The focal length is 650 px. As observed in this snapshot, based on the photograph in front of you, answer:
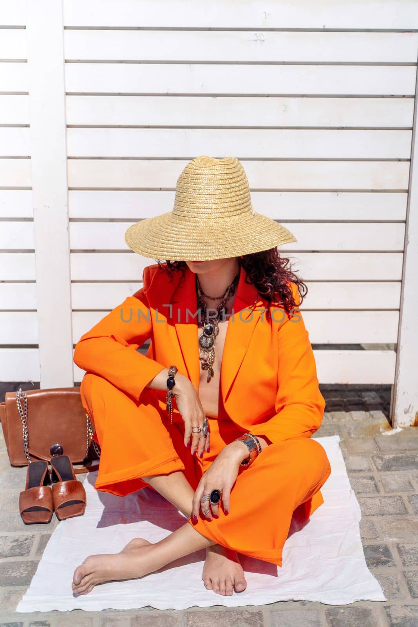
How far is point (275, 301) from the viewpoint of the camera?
2914 mm

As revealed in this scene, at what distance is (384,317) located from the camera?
13.0 ft

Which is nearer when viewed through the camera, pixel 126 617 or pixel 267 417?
pixel 126 617

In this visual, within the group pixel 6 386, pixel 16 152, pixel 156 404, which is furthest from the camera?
pixel 6 386

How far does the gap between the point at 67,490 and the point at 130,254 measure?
4.63 ft

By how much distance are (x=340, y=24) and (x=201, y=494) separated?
8.55 feet

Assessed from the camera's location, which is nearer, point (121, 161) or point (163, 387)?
point (163, 387)

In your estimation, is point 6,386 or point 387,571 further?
point 6,386

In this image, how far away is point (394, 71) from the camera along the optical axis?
3596 mm

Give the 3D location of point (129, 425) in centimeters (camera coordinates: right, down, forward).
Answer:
(-33, 47, 271)

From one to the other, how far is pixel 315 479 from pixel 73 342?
6.27 ft

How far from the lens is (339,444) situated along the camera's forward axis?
3812 mm

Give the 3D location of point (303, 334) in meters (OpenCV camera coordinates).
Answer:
(0.43, 0.09, 2.91)

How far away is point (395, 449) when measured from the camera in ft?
12.3

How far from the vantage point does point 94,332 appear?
305 cm

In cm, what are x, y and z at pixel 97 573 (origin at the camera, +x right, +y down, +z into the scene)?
(-44, 102, 254)

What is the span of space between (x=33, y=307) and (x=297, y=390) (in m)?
1.86

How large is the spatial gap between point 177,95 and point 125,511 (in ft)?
7.36

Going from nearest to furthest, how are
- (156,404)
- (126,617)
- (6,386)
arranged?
(126,617), (156,404), (6,386)

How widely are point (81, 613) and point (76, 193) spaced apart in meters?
2.25

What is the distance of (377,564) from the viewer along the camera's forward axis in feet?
9.06

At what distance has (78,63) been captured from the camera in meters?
3.56

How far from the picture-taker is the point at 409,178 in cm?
372
